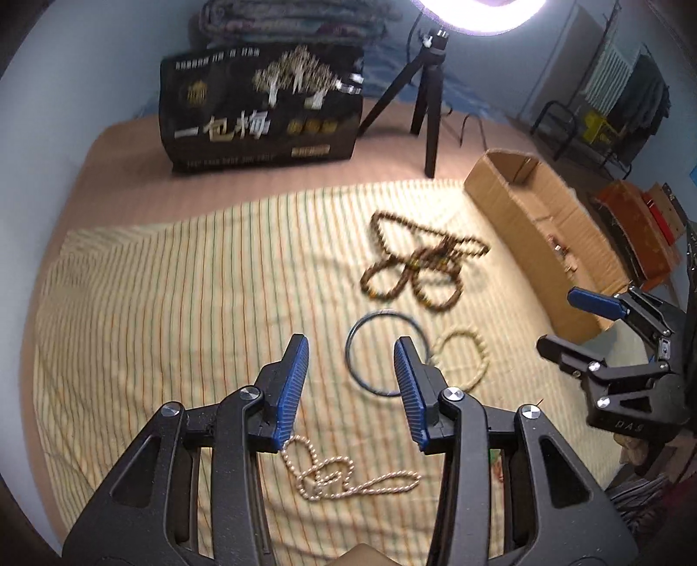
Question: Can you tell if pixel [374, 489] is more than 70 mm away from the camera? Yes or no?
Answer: yes

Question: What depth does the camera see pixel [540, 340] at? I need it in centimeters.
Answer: That's 14.9 cm.

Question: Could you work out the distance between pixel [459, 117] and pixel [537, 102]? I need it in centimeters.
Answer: My estimate is 189.6 cm.

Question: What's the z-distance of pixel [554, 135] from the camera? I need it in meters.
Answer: Roughly 1.643 m.

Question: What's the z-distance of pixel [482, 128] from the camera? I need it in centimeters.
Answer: Roughly 47.9 cm from the viewpoint.

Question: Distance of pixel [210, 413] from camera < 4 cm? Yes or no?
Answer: no

